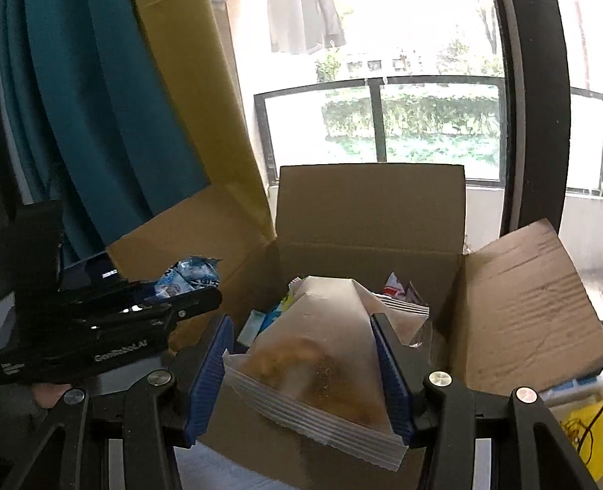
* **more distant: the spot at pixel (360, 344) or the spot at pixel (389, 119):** the spot at pixel (389, 119)
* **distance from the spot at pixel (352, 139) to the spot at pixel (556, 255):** 1.7 metres
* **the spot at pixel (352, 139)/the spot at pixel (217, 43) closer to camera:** the spot at pixel (217, 43)
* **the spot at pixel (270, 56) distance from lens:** 1.7 metres
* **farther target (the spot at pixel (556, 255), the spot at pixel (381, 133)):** the spot at pixel (381, 133)
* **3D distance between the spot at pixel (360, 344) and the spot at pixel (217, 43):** 0.3 metres
